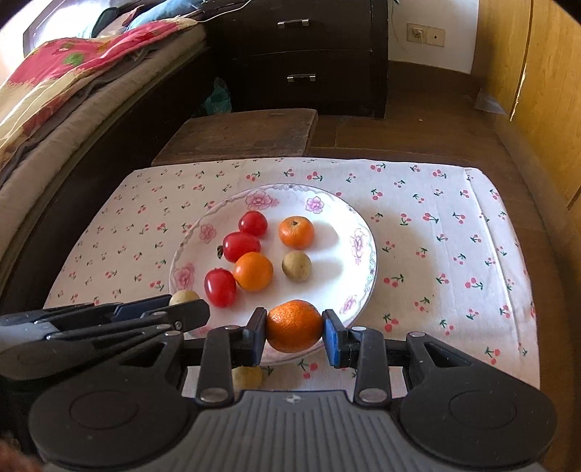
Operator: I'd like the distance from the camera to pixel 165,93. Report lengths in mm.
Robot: around 536 mm
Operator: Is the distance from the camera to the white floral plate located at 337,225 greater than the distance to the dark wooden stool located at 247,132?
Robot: no
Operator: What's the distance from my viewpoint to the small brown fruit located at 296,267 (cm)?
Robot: around 22.9 cm
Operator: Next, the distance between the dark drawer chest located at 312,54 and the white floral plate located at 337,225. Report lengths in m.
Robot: around 0.717 m
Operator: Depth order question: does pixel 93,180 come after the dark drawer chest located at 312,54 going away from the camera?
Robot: no
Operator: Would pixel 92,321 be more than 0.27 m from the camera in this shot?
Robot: no
